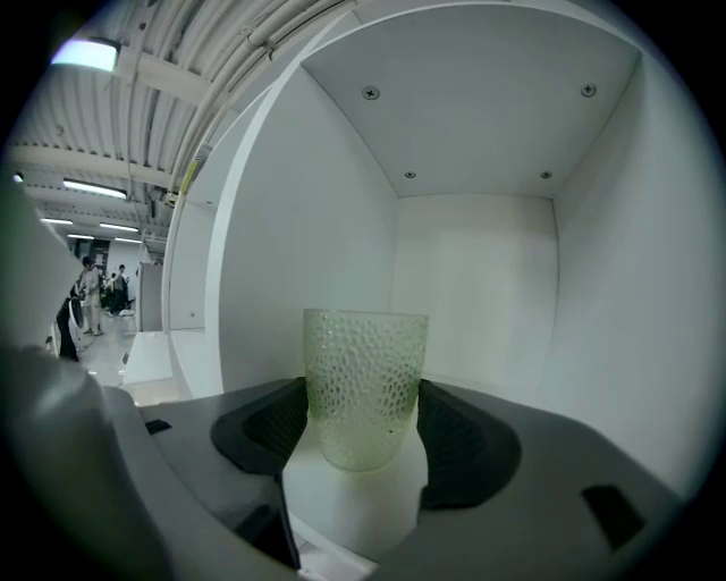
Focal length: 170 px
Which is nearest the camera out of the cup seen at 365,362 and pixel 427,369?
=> cup seen at 365,362
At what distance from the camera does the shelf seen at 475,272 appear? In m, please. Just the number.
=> 0.225
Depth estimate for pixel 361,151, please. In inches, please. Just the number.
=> 6.3
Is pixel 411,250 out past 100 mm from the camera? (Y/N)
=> Y
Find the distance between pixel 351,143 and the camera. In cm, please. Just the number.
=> 14.3
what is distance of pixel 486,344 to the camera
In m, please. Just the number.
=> 0.209
